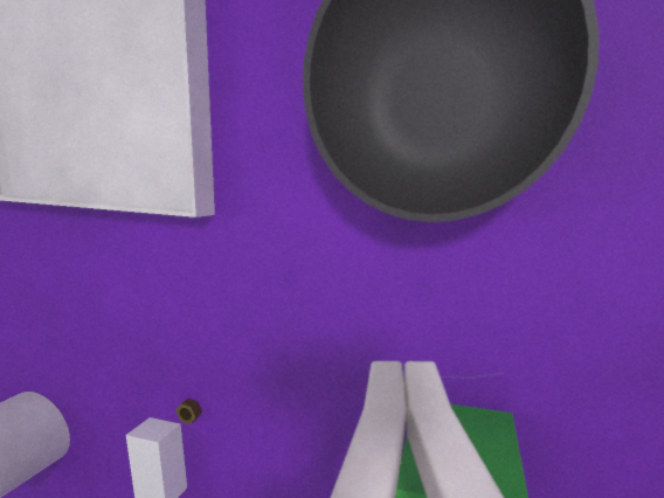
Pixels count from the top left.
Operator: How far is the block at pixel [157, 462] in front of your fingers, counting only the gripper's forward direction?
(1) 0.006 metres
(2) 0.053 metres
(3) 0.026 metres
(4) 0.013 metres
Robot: 2
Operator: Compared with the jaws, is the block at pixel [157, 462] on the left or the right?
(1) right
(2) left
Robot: 2
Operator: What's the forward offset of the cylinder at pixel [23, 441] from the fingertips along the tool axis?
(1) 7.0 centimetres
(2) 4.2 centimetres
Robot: 1
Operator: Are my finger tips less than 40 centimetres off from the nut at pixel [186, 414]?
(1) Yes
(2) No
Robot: 1
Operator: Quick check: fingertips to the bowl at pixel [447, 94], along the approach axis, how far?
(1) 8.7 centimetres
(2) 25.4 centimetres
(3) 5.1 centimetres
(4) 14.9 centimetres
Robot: 1
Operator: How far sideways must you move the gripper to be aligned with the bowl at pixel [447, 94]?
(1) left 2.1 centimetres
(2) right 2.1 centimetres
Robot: 2
